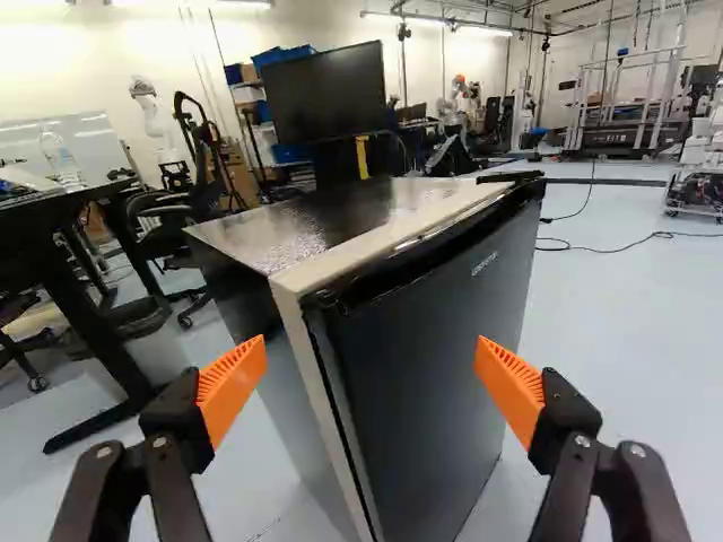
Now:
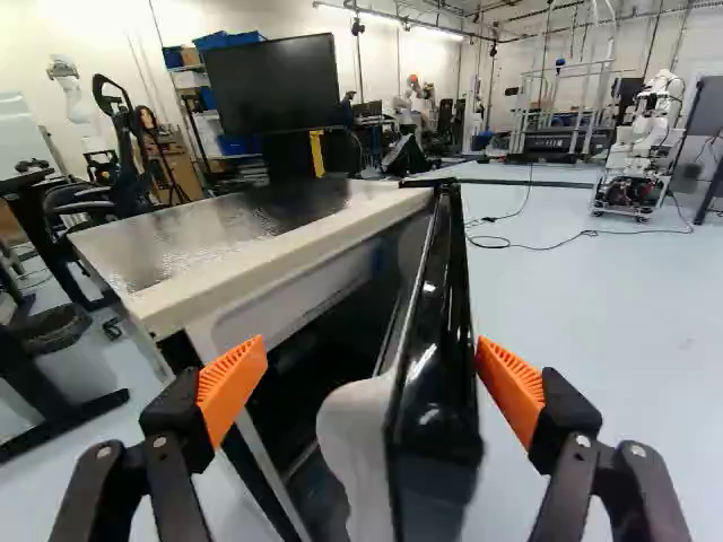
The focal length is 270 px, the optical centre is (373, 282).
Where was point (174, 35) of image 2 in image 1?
[233, 54]
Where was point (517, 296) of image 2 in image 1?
[581, 302]
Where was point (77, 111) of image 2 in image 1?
[153, 126]
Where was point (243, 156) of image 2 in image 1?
[294, 164]
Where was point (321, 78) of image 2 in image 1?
[368, 85]
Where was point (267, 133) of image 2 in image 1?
[316, 141]
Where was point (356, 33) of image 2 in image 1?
[402, 38]
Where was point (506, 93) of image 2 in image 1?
[560, 87]
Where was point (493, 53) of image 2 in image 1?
[545, 47]
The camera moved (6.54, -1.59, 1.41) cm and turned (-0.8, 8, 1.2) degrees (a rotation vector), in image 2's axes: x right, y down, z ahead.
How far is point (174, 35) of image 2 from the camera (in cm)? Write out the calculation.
In image 1: (233, 54)
Lens distortion: too large to triangulate
Depth by eye ≈ 371.2 cm
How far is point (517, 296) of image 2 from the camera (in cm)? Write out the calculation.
In image 1: (581, 302)
Lens distortion: small
With the camera's turn undone = (581, 302) rotated by (0.8, -8, -1.2) degrees = (527, 293)
Disparity in x = 527 - 517 = 10 px
Pixels from centre = 527 - 373 = 154 px
Depth = (focal length * move right - pixels from centre * move ahead) / disparity = (270 * 6.54 - 154 * 1.41) / 10 = (1765.8 - 217.14) / 10 = 1548.66 / 10 = 154.9 cm
